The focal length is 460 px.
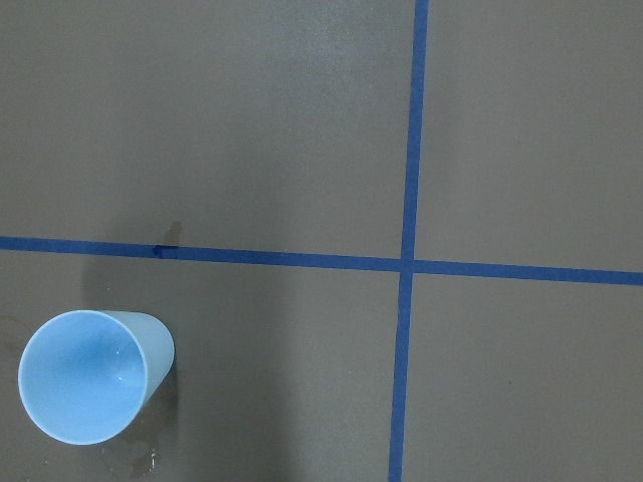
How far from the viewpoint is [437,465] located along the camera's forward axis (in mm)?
349

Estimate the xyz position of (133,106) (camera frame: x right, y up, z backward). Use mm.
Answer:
(-143, 101, -351)

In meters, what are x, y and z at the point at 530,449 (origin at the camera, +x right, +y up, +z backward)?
(0.158, -0.159, -0.349)

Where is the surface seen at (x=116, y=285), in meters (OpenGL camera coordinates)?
(-0.156, -0.035, -0.351)

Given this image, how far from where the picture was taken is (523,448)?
13.74 inches

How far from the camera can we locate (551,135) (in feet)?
1.15

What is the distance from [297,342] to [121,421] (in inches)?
5.06

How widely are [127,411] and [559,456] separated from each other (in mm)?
316

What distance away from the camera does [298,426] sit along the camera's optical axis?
0.35 metres

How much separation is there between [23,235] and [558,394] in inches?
16.62

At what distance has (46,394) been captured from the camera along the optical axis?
0.29 metres

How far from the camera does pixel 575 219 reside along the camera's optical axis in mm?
350

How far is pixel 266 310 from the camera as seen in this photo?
35.0 centimetres

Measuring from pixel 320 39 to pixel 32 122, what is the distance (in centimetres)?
22.8

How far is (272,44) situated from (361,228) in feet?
0.51

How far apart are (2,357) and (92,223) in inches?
4.90

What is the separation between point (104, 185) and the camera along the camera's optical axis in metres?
0.35

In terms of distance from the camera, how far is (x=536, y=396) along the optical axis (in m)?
0.35
